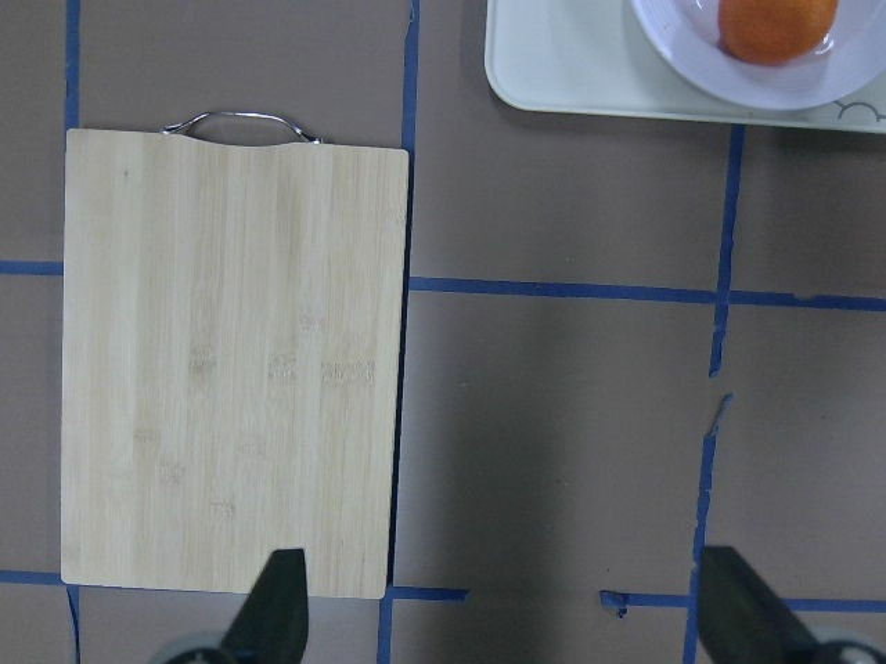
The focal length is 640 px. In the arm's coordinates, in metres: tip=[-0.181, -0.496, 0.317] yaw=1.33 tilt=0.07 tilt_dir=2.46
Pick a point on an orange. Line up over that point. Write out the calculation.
Orange: at (774, 25)
Going straight down, the gripper lands at: (453, 392)
Error right in the image ≈ 0.209 m
Error up in the image ≈ 0.242 m
Image right, in the arm's axes = (cos(yaw), sin(yaw)) = (cos(1.33), sin(1.33)) = (0.238, 0.971)
Image up, in the arm's axes = (-sin(yaw), cos(yaw)) = (-0.971, 0.238)
Move = error right · image right + error up · image up = 0.209 · (0.238, 0.971) + 0.242 · (-0.971, 0.238) = (-0.185, 0.261) m
Target = tip + move = (-0.181, -0.496) + (-0.185, 0.261) = (-0.366, -0.235) m
Distance to move = √((-0.185)² + 0.261²) = 0.320 m
Already lined up (within 0.02 m)? 0.320 ≥ 0.02, so no
